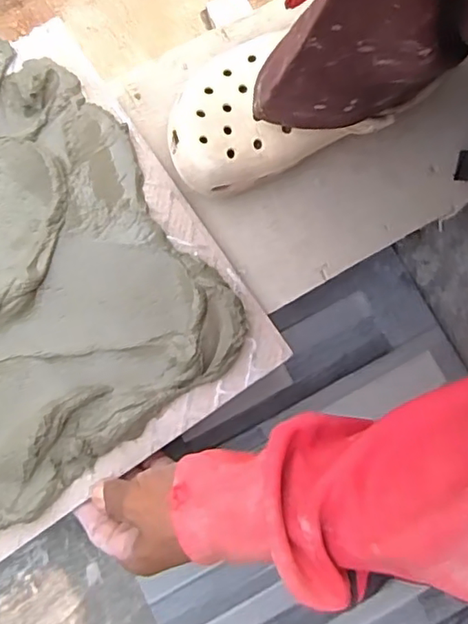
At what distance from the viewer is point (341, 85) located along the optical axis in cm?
32.9

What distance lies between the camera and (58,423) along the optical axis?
0.399m

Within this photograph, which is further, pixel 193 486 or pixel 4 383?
pixel 4 383

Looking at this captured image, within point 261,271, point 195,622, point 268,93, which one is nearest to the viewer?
point 268,93

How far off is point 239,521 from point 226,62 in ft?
1.088

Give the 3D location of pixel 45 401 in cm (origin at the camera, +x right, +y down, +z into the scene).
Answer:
(-14.7, 6.8, 41.6)

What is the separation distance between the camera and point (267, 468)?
347 millimetres

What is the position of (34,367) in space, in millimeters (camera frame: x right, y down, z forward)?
(-156, 42, 414)

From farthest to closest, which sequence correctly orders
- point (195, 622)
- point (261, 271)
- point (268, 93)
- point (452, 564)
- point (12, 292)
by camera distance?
point (195, 622) > point (261, 271) > point (12, 292) > point (268, 93) > point (452, 564)

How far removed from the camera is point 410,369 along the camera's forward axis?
0.536 m

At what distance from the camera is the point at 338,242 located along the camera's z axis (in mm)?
465

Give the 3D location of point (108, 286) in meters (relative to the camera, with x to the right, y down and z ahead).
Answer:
(-0.101, -0.021, 0.424)

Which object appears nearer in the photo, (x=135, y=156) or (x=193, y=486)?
(x=193, y=486)

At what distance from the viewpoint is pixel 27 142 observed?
401 millimetres

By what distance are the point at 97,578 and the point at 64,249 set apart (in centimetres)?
29.4

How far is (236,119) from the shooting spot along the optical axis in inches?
16.01

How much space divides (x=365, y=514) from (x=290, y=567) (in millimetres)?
55

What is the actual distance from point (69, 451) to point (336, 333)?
10.34 inches

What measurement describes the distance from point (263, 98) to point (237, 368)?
0.677 ft

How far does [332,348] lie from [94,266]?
9.30 inches

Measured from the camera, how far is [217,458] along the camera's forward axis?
380mm

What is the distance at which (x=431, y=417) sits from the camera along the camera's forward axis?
0.311m

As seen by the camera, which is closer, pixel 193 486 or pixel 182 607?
pixel 193 486
